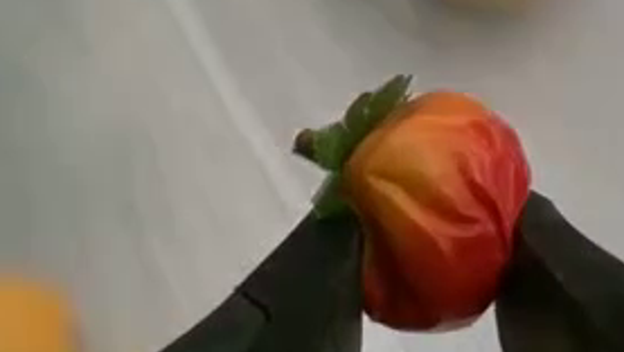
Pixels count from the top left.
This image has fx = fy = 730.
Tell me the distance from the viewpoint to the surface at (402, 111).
0.104 m.

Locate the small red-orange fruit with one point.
(438, 208)

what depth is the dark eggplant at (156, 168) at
The camera can't see the dark eggplant from here.

